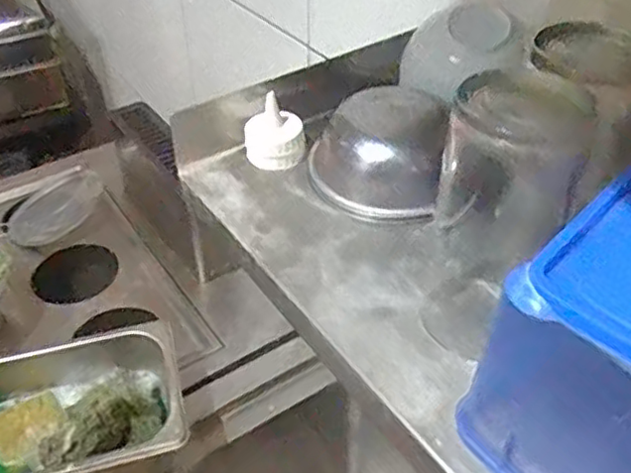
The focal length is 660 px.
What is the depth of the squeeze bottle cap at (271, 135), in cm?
49.2
